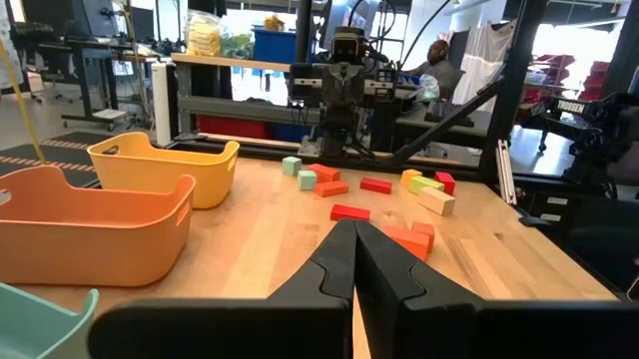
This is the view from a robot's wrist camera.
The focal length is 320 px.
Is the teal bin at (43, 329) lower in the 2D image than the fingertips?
yes
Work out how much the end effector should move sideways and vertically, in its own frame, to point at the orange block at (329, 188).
0.1 cm right and 14.0 cm down
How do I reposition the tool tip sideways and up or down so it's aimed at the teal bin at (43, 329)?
21.2 cm left and 12.4 cm down
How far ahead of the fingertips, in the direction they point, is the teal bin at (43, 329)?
8.4 cm
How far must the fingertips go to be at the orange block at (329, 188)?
43.4 cm
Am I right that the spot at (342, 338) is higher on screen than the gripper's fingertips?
no
